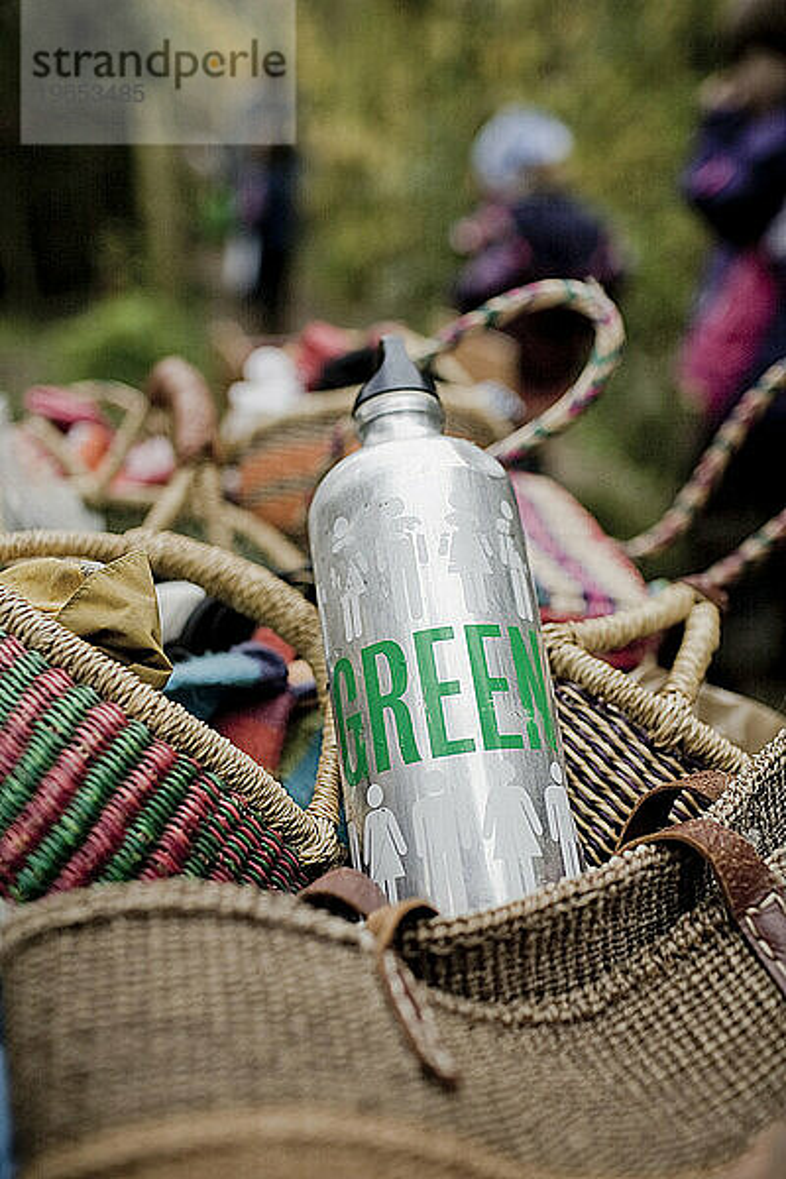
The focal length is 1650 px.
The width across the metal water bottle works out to 3.0 inches.
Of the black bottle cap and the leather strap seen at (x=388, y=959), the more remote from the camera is the black bottle cap.
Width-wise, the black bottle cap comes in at 1.1 inches.
